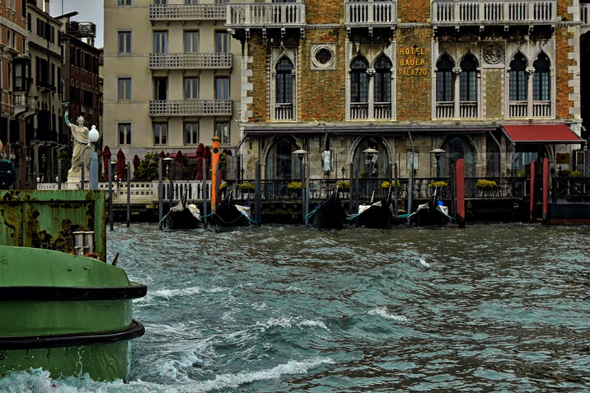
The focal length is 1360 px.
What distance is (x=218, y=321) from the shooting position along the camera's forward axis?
15354 mm

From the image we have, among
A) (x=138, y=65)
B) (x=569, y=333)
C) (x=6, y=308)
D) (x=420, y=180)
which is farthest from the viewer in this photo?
(x=138, y=65)

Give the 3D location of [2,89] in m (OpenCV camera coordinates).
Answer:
(-12.72, -4.64, 58.19)

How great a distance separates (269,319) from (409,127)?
89.4ft

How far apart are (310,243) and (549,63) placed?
16.0 m

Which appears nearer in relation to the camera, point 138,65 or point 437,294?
point 437,294

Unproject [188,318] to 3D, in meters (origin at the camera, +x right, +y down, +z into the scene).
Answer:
(-1.23, 1.40, 15.70)

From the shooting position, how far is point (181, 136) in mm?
50276

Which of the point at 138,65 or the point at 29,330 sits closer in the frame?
the point at 29,330

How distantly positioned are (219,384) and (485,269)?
1181 cm

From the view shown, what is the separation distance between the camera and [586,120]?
1886 inches

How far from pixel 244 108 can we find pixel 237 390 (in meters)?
31.4

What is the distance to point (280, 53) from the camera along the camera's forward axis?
42565 mm

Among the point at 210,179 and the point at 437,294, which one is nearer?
the point at 437,294

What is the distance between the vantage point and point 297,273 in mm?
21415

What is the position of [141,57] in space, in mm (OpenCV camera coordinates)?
(-5746, -5214, 50495)

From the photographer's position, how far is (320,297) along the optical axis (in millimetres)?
17626

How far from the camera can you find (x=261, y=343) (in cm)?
1358

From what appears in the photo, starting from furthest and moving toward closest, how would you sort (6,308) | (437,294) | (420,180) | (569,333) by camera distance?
(420,180) → (437,294) → (569,333) → (6,308)

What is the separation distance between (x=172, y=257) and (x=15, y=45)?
3861cm

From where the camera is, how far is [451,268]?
22922mm

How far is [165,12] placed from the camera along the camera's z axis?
165ft

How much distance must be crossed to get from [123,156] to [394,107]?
10.1 metres
